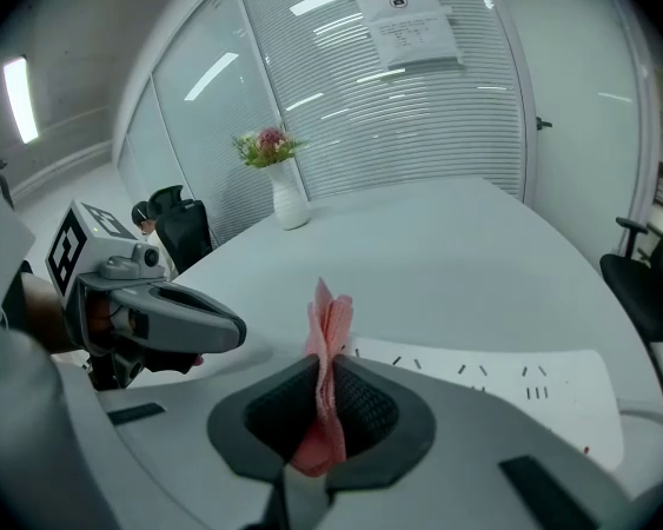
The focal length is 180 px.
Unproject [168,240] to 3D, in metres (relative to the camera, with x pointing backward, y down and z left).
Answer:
(-0.860, -0.154, 1.000)

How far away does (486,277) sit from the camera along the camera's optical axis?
17.5 centimetres

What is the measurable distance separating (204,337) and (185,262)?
1278mm

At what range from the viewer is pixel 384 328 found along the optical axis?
0.168 metres

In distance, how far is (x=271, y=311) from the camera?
0.238 metres

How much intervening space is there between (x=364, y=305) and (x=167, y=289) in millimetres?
210

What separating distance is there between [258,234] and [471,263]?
64.2cm

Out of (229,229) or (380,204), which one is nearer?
(380,204)

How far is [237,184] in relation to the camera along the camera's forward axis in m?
1.130

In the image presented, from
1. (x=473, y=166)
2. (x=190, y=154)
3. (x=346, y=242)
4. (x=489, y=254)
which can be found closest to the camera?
(x=489, y=254)

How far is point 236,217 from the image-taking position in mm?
1311

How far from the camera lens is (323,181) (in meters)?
0.900

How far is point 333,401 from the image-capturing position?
95mm

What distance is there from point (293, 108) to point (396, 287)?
101.5 cm

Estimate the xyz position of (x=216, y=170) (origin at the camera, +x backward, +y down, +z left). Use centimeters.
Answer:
(-111.5, -72.4, 87.0)

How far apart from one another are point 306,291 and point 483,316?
219mm

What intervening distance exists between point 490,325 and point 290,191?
0.564 m

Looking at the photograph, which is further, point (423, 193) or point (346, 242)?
point (423, 193)

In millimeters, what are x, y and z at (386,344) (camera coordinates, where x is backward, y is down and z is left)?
(-126, 61, -43)

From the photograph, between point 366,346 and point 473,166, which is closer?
point 366,346

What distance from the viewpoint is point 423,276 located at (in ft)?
0.701

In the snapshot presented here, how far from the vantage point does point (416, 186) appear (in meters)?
0.613

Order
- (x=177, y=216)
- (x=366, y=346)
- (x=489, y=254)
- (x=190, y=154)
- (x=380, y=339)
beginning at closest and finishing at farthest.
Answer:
(x=366, y=346)
(x=380, y=339)
(x=489, y=254)
(x=177, y=216)
(x=190, y=154)
